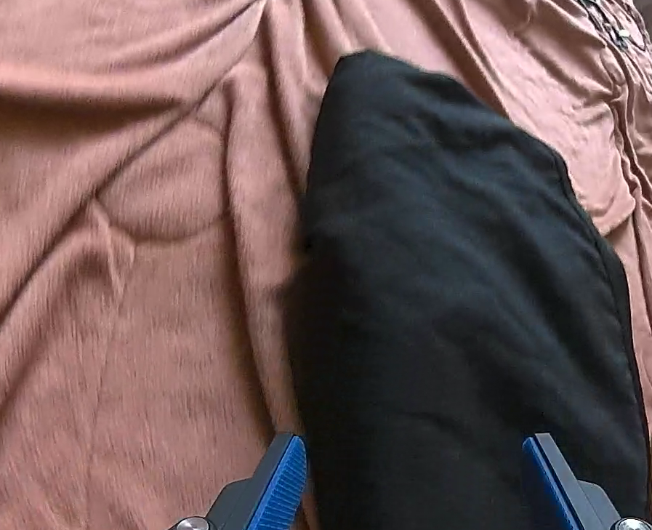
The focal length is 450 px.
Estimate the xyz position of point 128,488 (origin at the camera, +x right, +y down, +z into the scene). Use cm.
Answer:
(-6.3, 6.4, 11.4)

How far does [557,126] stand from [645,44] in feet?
2.00

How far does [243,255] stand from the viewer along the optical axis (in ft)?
0.52

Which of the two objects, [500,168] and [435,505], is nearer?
[435,505]

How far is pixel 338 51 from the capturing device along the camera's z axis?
0.694ft

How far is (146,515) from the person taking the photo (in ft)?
0.37

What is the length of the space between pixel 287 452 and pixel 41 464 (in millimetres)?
76

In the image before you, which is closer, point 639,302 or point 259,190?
point 259,190

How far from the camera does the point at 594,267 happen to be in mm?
191

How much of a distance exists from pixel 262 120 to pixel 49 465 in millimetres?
150

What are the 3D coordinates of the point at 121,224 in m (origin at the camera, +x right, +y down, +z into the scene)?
(-0.070, -0.015, 0.141)

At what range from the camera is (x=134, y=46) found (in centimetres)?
16.0

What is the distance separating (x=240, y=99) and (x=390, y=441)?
0.14 m

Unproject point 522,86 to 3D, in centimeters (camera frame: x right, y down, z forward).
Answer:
(15.4, -15.3, 32.3)

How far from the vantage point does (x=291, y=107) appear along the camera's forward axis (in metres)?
0.19

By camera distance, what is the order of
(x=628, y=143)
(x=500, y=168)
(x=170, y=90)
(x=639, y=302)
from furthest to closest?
(x=628, y=143), (x=639, y=302), (x=500, y=168), (x=170, y=90)

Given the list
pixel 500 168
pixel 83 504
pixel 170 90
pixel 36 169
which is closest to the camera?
pixel 83 504

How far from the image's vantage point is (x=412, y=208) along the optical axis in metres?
0.16

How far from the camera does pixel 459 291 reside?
0.15m

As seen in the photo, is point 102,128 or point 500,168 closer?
point 102,128

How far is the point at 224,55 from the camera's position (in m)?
0.18

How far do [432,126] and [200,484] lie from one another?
0.16 m

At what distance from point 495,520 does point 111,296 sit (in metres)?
0.15
